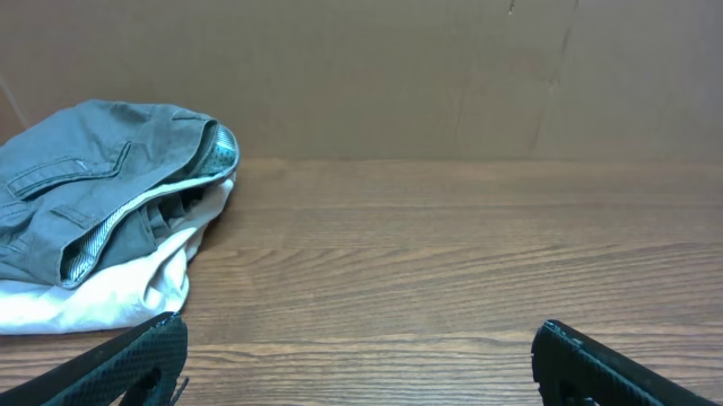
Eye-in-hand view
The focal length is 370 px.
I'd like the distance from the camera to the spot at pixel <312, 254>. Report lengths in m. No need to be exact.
About 0.39 meters.
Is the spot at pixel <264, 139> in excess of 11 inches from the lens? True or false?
True.
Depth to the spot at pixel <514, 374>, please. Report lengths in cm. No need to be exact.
About 28 centimeters.
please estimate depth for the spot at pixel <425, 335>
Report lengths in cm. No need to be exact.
About 31 centimeters.
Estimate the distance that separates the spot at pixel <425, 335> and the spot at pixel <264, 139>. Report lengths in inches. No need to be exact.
About 16 inches.
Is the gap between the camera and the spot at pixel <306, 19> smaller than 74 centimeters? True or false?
True.
